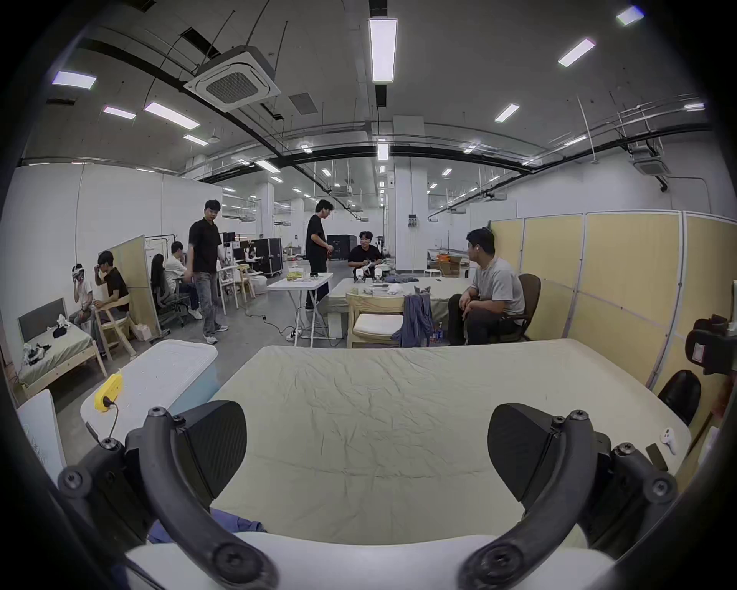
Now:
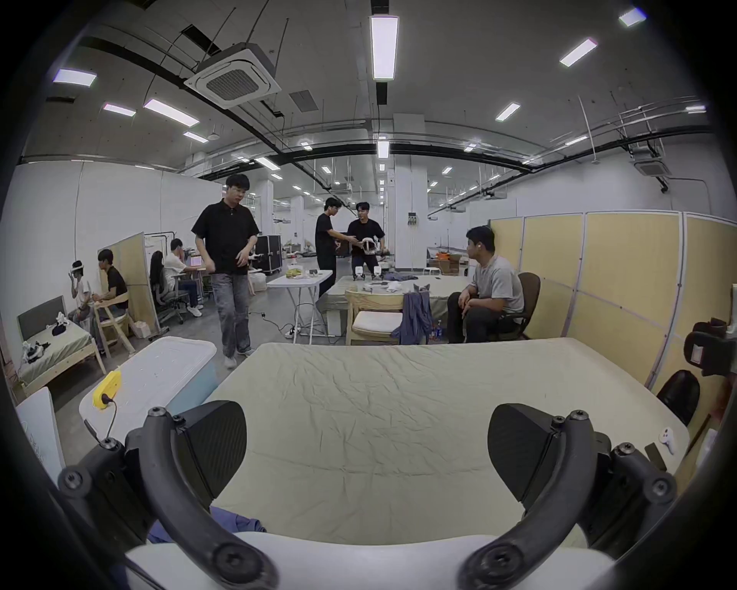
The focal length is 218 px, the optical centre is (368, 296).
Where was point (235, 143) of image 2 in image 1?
[236, 145]
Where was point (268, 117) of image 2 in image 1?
[268, 120]
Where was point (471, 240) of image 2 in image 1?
[470, 243]
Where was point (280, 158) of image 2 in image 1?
[280, 161]
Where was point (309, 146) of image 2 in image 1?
[309, 149]
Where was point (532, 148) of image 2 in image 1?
[532, 149]
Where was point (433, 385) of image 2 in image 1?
[434, 387]
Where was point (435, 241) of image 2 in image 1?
[436, 242]
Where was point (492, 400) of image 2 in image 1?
[492, 400]
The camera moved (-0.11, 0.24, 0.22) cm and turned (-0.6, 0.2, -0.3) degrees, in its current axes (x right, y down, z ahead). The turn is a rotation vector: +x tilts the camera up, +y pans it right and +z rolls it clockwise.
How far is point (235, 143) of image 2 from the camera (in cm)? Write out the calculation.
Match in image 1: (236, 145)
Lens distortion: too large to triangulate
Estimated depth ≈ 548.4 cm
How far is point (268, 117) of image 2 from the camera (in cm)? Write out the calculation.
Match in image 1: (268, 120)
Lens distortion: too large to triangulate
Estimated depth ≈ 494.0 cm
